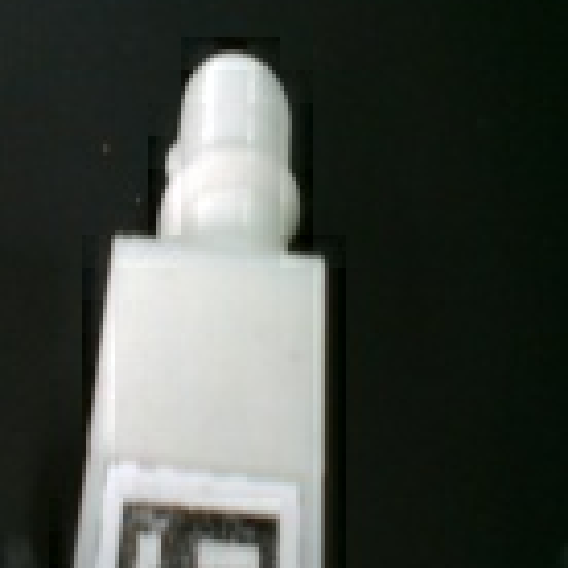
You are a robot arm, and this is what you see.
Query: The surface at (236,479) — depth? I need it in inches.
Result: The camera sees the surface at (236,479) at a depth of 3.2 inches.
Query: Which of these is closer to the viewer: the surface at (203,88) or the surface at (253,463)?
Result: In the depth comparison of the surface at (203,88) and the surface at (253,463), the closer one is the surface at (253,463).
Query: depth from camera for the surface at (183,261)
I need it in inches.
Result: The z-distance from the camera to the surface at (183,261) is 3.5 inches.
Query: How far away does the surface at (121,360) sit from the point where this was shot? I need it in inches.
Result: Looking through the camera, the surface at (121,360) is about 3.3 inches away.
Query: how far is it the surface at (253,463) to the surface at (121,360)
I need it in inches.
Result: The distance separating the surface at (253,463) and the surface at (121,360) is roughly 0.8 inches.
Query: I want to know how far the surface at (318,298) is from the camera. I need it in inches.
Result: The surface at (318,298) sits 3.5 inches from the camera.
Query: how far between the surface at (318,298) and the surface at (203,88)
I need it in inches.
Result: The distance from the surface at (318,298) to the surface at (203,88) is 1.3 inches.
